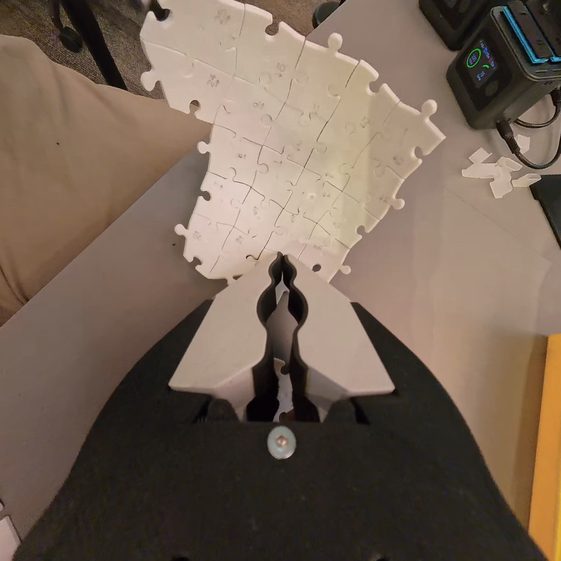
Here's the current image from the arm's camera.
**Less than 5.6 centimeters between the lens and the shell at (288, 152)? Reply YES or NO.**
NO

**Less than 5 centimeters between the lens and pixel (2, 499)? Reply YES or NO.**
NO

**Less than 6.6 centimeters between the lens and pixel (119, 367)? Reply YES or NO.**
NO

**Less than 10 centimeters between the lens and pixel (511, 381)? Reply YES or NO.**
NO

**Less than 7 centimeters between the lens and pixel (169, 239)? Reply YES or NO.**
NO

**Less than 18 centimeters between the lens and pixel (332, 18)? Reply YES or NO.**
NO

